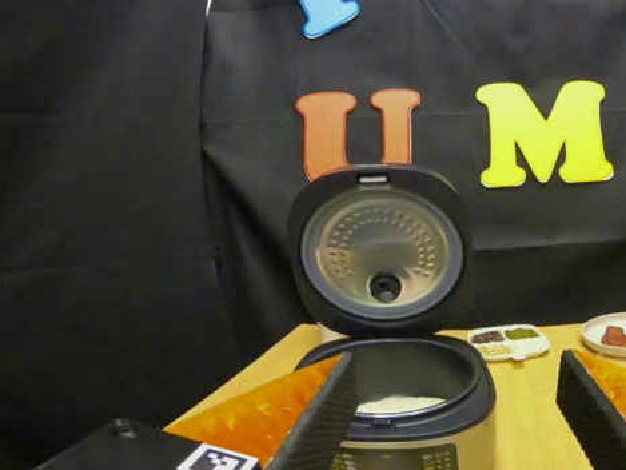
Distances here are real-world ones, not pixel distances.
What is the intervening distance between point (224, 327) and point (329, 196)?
79.9 centimetres

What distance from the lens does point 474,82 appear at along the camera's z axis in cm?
90.2

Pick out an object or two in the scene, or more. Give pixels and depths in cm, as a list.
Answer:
- rice cooker (407, 418): 36.1 cm

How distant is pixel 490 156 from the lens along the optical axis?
90.6cm

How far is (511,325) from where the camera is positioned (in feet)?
3.028

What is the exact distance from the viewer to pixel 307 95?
102.9 cm

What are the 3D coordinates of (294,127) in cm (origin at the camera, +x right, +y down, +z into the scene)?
(-5.6, -29.9, 104.7)

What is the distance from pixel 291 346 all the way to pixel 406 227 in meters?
0.535

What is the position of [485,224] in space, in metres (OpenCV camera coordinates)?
(0.393, -0.021, 0.922)

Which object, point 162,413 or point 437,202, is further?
point 162,413

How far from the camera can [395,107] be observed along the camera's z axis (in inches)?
37.93

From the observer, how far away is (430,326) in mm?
530

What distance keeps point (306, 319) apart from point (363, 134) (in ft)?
1.812

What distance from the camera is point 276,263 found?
1104 millimetres

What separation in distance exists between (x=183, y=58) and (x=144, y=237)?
510 millimetres

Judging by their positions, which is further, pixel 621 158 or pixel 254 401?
pixel 621 158

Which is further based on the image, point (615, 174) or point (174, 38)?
point (174, 38)

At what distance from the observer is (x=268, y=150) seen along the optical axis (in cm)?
106.6
